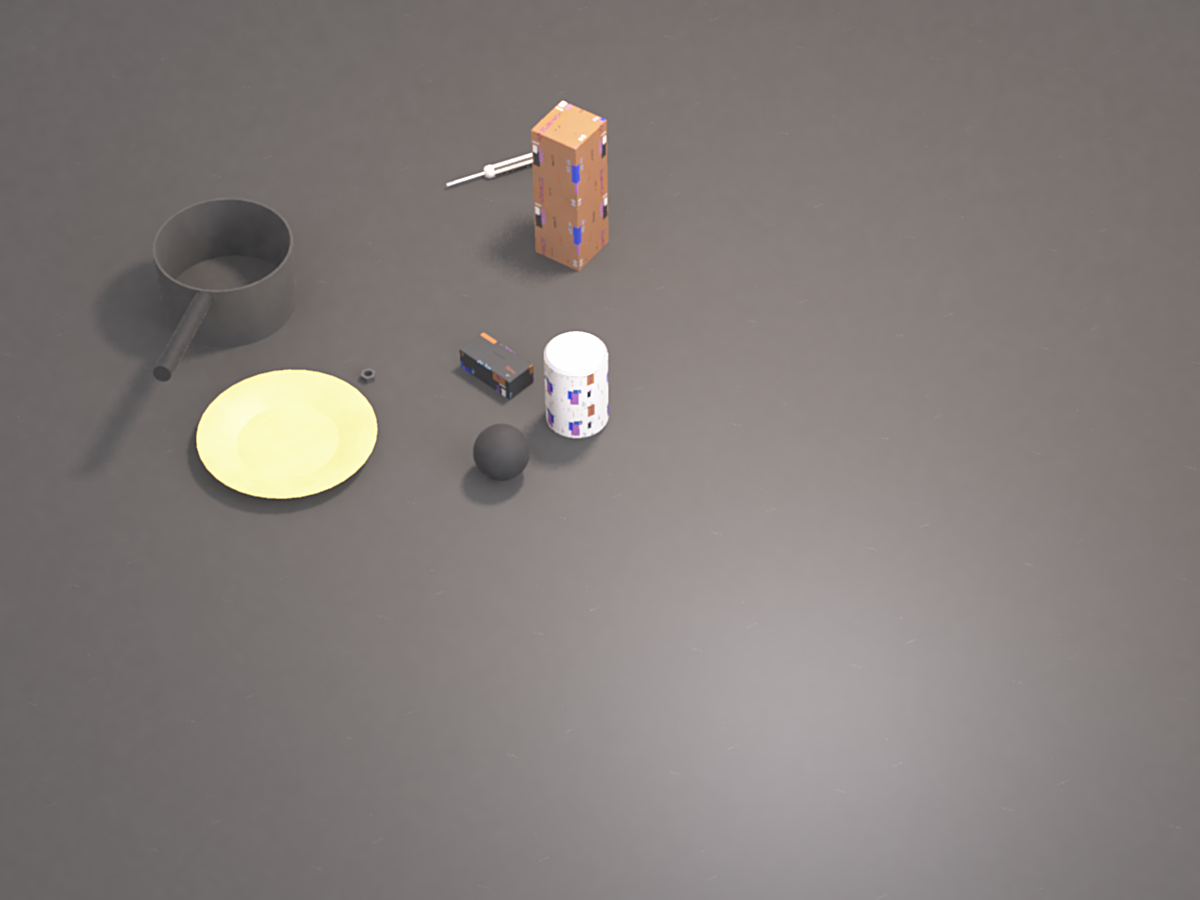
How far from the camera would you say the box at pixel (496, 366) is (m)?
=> 4.08 m
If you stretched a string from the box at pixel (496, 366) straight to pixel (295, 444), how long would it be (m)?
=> 0.26 m
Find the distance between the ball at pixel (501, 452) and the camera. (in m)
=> 3.95 m
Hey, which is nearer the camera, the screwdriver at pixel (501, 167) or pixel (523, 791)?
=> pixel (523, 791)
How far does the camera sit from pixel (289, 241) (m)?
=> 4.17 m
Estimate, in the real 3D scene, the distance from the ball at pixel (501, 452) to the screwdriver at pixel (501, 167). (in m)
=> 0.55 m
